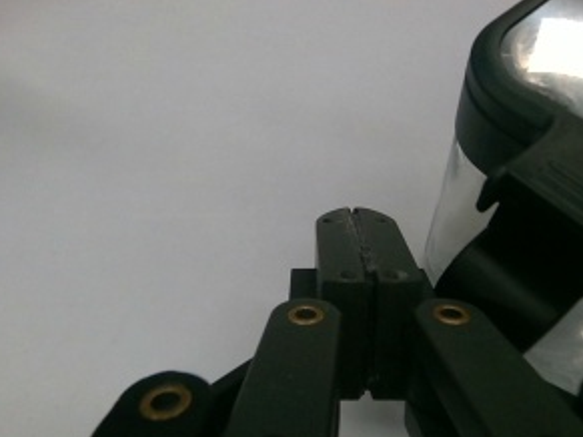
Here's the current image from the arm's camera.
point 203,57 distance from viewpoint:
22.7 centimetres
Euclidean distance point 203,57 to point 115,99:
4.9 centimetres
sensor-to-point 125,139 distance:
20.4 centimetres
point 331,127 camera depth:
18.8 centimetres
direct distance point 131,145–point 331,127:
9.1 centimetres
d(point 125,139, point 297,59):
9.0 centimetres
